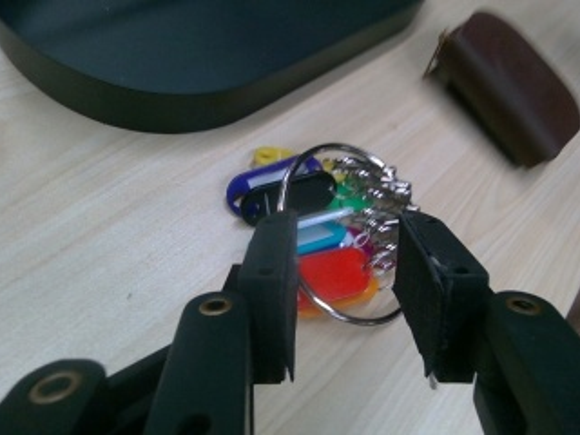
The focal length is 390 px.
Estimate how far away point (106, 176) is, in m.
0.170
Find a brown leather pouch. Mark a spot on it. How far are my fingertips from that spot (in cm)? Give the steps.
Where the fingertips would meet: pixel (343, 243), depth ≈ 11.4 cm
Brown leather pouch: pixel (512, 87), depth ≈ 24.1 cm
Ahead = object depth - fingertip depth = 24.1 - 11.4 = 12.7 cm
Right of the fingertips ≈ 11.5 cm
Down from the fingertips ≈ -8.8 cm
Straight-line distance = √(ahead² + right² + down²) = √(12.7² + 11.5² + (-8.8)²) = 19.3 cm
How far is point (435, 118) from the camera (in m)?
0.259
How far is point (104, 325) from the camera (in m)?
0.148
